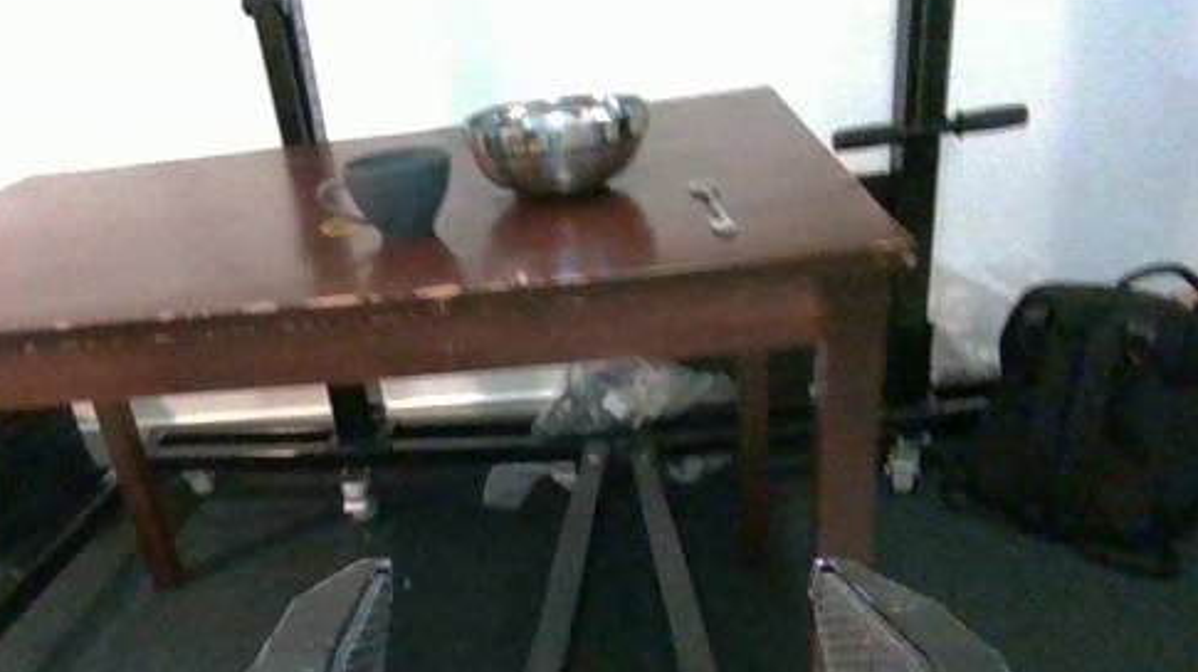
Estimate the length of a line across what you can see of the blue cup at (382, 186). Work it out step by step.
True size ≈ 6.4 cm
Edge pixels: (382, 151), (382, 233)
Apparent size = 233 − 151 = 82 px
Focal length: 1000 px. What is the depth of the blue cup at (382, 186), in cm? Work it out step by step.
Distance from the camera = focal length × true size / apparent size = 1000 × 6.4 / 82 = 78.0 cm
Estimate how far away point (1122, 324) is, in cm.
131.9
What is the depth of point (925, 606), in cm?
9.6
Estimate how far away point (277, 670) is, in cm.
8.8
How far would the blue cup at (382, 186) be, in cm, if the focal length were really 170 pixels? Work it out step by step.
Distance from the camera = focal length × true size / apparent size = 170 × 6.4 / 82 = 13.3 cm
